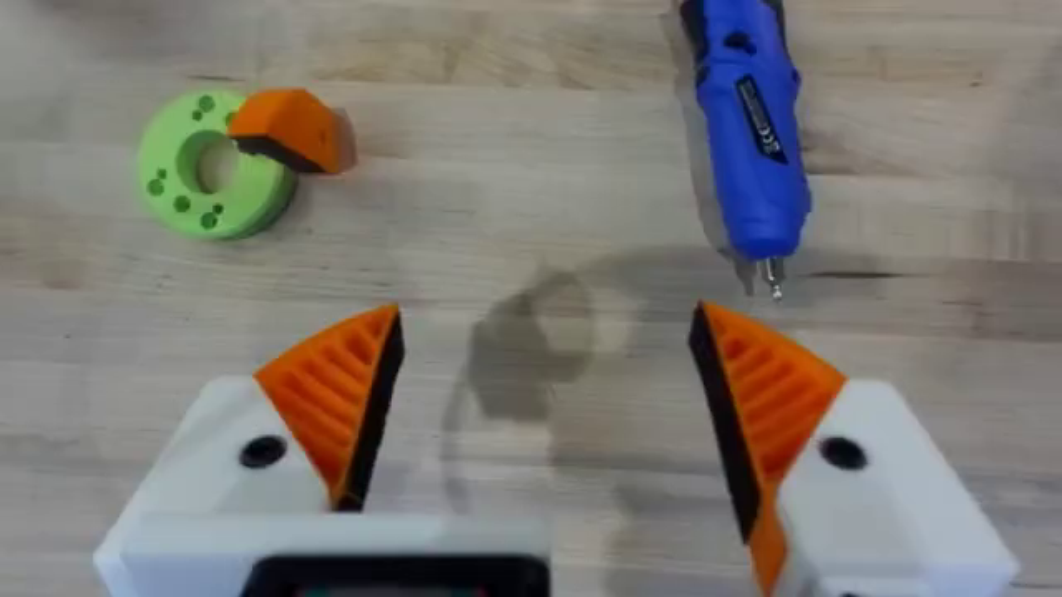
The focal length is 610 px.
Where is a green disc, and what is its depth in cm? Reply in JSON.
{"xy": [229, 213], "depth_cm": 35.3}
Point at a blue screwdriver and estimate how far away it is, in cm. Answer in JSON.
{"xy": [735, 27], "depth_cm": 32.3}
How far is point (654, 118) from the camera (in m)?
0.36
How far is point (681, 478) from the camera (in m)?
0.36
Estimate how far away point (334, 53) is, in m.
0.37
